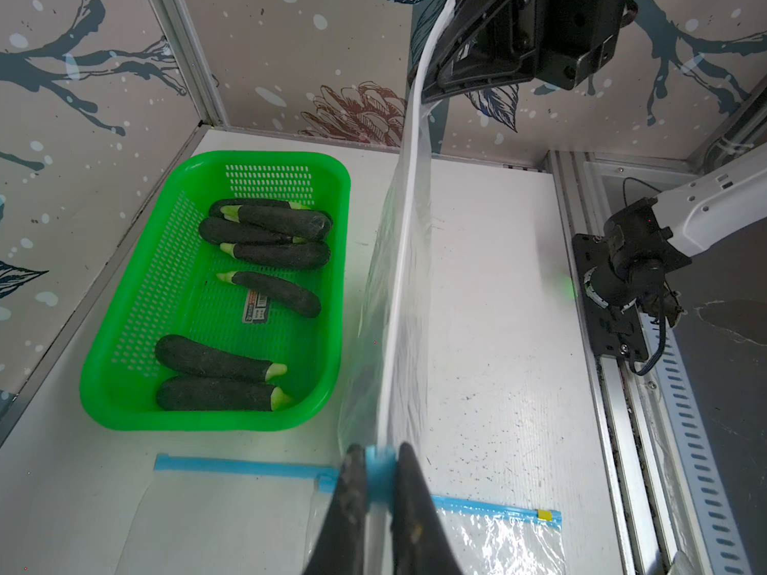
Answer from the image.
In camera coordinates, the green basket has a depth of 46.7 centimetres.
The green basket has a width of 26.2 centimetres.
